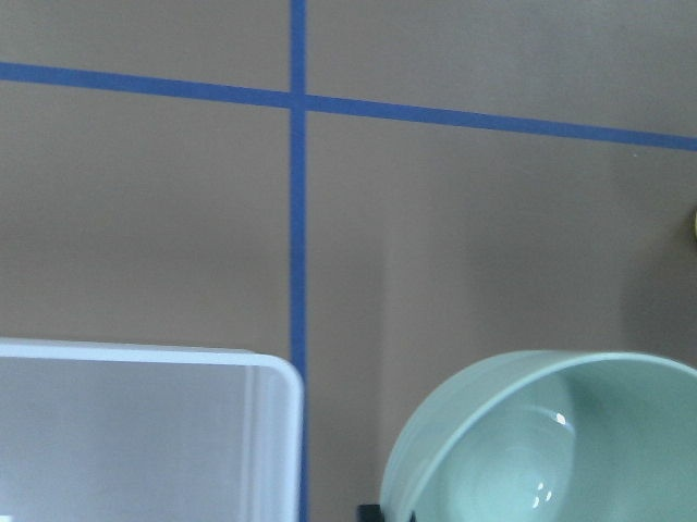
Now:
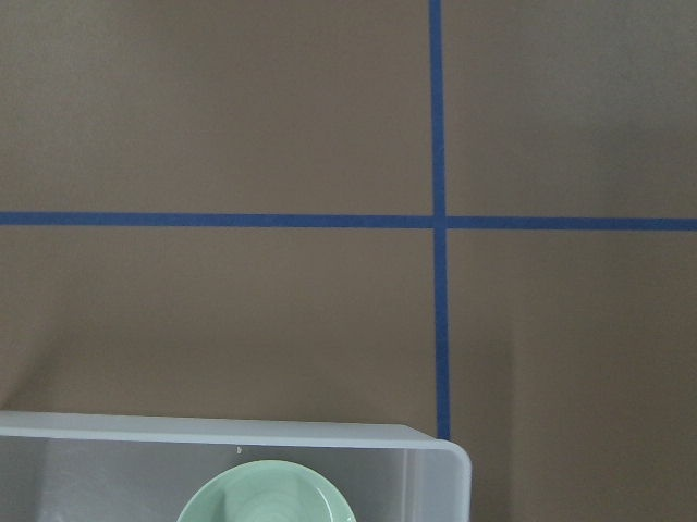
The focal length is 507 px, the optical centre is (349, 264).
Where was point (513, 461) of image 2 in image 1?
[379, 390]
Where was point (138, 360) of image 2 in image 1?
out of view
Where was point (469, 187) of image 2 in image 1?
[337, 61]
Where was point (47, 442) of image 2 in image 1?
out of view
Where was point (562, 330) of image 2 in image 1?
[441, 238]
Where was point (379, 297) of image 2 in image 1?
[218, 192]
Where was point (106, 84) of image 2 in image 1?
out of view
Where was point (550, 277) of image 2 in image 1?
[429, 176]
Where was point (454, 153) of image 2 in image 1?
[319, 17]
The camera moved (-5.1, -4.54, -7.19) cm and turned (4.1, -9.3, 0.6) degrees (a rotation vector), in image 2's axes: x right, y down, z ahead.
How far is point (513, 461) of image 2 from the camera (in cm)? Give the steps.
Same point in image 1: (379, 390)
Lens distortion: small
Corrected for the turn = (379, 390) rotated by (-4.1, 9.3, -0.6) degrees = (466, 432)
Shift in x = 466 - 513 = -47 px
Pixels from centre = 466 - 349 = 117 px
Depth = (focal length × move right - pixels from centre × move ahead) / shift = (507 × (-5.1) - 117 × (-7.19)) / (-47) = (-2585.7 - (-841.23)) / (-47) = -1744.47 / (-47) = 37.1 cm
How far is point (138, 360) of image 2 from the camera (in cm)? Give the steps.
Same point in image 1: out of view, so can't triangulate
Estimated depth ≈ 36.8 cm
